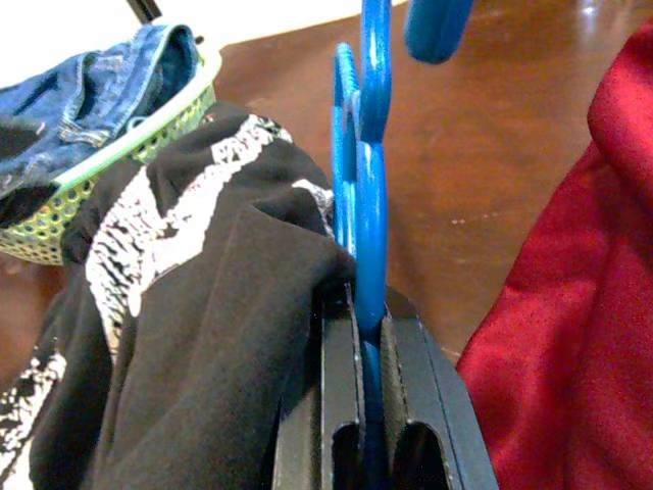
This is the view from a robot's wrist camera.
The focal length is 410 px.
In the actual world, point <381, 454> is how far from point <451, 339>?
Looks like 122 mm.

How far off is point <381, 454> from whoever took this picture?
Approximately 70 mm.

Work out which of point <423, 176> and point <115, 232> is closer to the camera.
Point <115, 232> is nearer the lens.

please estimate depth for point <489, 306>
It's about 186 mm away.

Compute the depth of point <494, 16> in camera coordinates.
I'd estimate 407 mm.

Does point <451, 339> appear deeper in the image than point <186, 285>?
Yes

